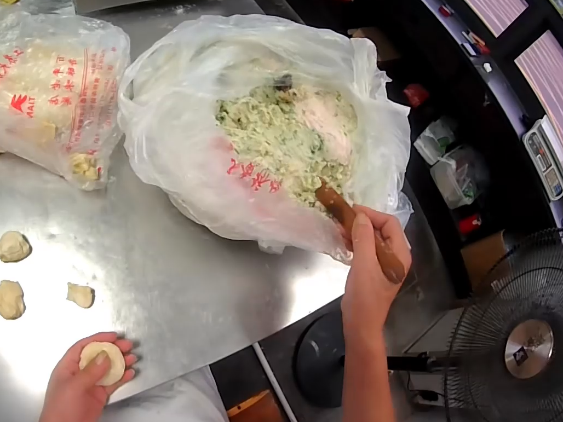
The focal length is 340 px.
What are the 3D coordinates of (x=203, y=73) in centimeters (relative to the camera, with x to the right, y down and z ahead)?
(-9.1, -17.1, 38.4)

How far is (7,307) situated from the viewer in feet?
1.031

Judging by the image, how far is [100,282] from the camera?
400 mm

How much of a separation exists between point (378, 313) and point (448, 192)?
1.654 m

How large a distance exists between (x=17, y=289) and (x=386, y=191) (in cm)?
52.8

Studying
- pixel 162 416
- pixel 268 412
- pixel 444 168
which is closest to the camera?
pixel 162 416

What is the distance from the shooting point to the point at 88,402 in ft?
0.966

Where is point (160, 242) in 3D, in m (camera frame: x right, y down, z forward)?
(-0.169, 0.045, 0.453)

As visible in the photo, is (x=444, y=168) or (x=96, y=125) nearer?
(x=96, y=125)

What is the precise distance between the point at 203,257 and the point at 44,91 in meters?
0.355

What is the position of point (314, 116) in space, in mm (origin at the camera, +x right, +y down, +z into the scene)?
(50, -137, 475)

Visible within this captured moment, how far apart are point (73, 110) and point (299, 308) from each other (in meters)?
0.459

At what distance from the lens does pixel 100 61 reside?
429 mm

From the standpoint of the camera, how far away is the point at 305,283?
20.06 inches

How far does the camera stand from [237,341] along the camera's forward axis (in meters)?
0.442

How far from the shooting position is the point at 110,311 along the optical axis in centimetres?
39.1

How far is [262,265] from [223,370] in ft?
3.070

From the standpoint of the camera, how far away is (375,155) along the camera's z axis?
47.0cm

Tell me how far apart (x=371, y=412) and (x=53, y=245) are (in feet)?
1.524

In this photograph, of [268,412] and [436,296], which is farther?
[436,296]

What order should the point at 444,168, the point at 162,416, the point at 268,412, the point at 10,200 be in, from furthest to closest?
the point at 444,168 → the point at 268,412 → the point at 162,416 → the point at 10,200

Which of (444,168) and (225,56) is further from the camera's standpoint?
(444,168)

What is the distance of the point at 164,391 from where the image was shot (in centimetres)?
48.2
